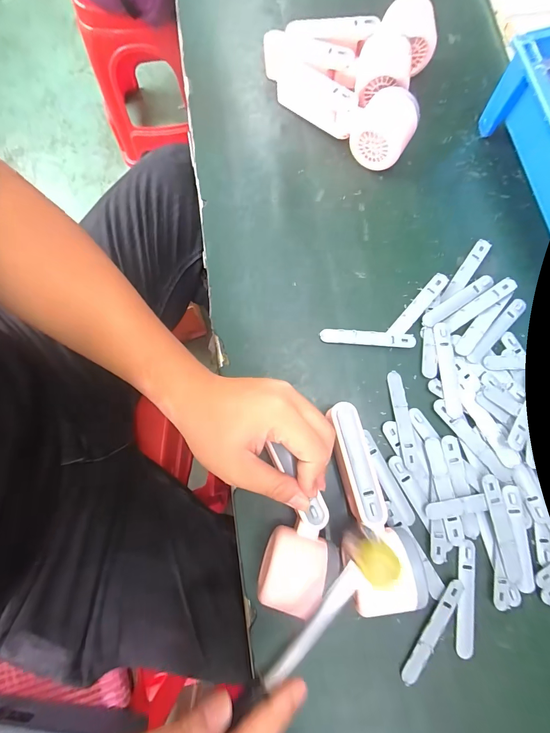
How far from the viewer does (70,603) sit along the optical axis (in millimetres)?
349

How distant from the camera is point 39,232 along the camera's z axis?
25.0 cm

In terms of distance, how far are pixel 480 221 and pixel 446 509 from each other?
0.312 meters

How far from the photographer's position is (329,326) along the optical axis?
0.342 meters

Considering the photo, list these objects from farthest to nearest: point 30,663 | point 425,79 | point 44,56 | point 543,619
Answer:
point 44,56 → point 425,79 → point 30,663 → point 543,619

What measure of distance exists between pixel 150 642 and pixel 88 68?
5.955 ft

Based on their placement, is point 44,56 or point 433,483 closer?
point 433,483

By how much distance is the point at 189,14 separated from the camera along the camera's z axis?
44.1 centimetres

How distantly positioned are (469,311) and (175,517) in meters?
0.413

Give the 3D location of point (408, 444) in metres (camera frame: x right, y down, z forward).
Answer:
(0.128, 0.075, 0.313)

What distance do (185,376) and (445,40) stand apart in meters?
0.542

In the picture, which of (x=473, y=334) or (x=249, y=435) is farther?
(x=473, y=334)

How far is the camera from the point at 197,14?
437 mm

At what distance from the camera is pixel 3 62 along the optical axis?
1279mm

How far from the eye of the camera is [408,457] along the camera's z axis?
0.309 m

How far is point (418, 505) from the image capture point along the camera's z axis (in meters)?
0.305

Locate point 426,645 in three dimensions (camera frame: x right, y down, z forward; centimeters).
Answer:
(13.1, 24.2, 28.4)

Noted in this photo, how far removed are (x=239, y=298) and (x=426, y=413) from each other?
22.5cm

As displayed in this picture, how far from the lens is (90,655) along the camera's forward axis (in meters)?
0.352

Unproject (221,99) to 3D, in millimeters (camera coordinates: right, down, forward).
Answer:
(-65, -324, 398)

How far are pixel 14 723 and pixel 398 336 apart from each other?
0.697m

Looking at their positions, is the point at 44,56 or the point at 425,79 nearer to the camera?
the point at 425,79

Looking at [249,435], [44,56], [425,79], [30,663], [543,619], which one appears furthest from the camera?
[44,56]
